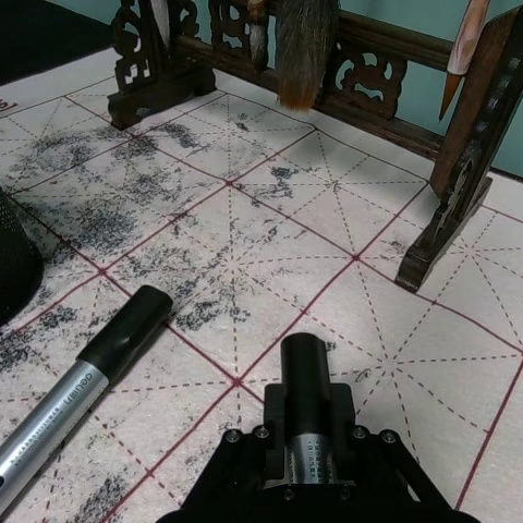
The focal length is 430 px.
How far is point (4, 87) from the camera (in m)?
0.371
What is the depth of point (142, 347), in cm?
20.1
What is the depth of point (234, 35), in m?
0.277
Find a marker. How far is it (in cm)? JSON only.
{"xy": [0, 479], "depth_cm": 14.7}
